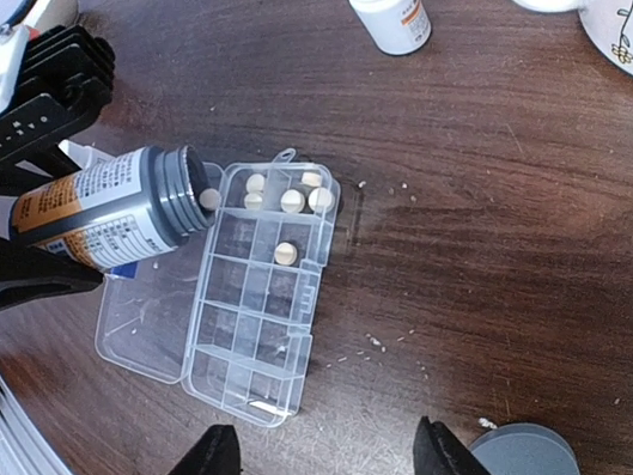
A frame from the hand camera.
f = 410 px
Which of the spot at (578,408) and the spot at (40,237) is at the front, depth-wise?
spot at (578,408)

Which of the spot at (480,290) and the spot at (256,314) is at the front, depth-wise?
spot at (480,290)

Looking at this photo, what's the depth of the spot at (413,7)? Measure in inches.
6.8

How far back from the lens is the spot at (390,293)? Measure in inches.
7.0

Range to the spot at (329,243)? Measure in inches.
7.8

